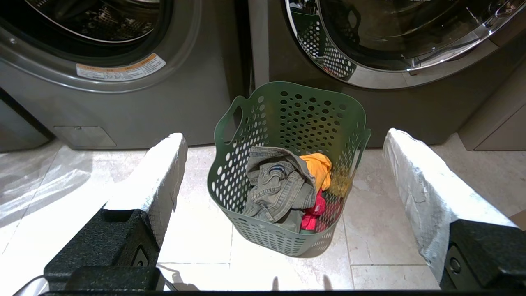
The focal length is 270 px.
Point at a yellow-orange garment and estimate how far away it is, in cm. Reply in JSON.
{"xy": [318, 161], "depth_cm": 79.5}
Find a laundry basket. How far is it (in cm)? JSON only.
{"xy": [300, 118], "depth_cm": 78.7}
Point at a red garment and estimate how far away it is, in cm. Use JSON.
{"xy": [313, 213], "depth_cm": 73.9}
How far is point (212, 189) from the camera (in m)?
0.57
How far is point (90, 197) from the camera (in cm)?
87.5
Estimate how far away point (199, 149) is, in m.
0.97
